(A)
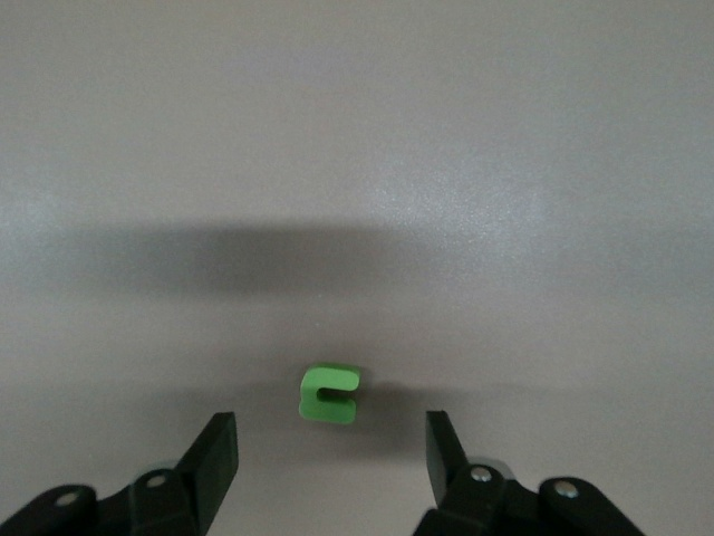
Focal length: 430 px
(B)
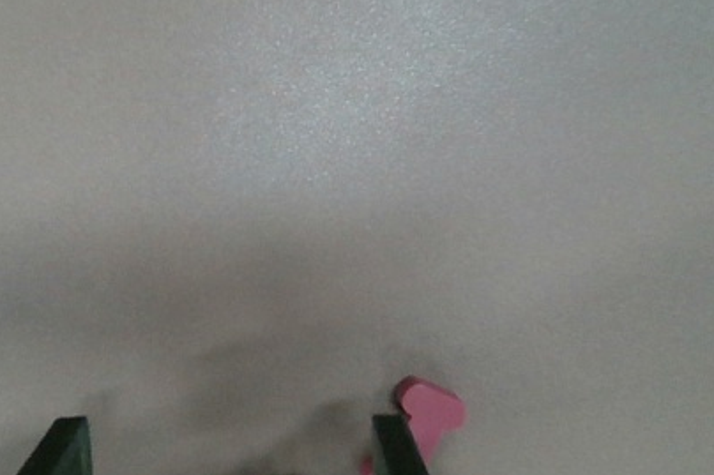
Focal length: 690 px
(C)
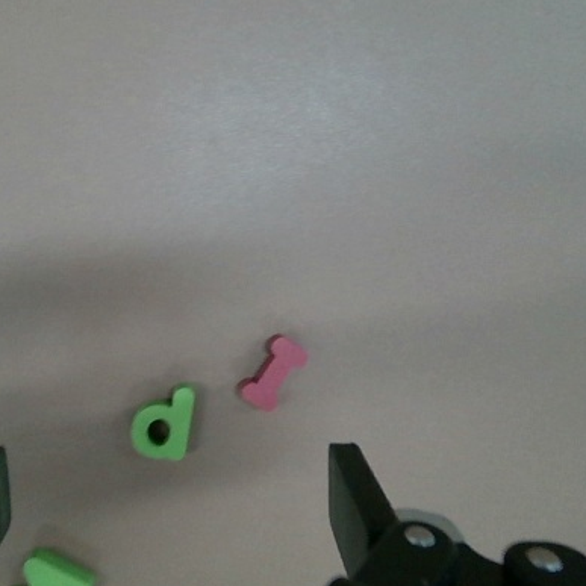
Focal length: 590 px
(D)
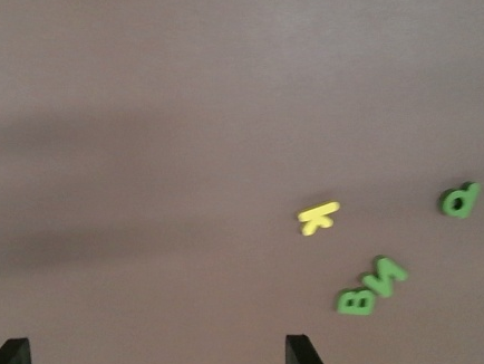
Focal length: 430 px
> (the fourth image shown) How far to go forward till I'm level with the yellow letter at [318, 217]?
About 20.7 centimeters along the axis.
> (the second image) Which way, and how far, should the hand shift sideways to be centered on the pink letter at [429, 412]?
5.0 centimeters right.
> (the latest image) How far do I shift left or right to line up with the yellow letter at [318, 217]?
About 12.4 centimeters right.
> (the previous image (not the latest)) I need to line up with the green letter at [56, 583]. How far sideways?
Close to 5.4 centimeters left.
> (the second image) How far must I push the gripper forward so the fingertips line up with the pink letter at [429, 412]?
0.9 centimeters along the approach axis.
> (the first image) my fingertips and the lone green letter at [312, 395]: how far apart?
Estimated at 1.7 centimeters.
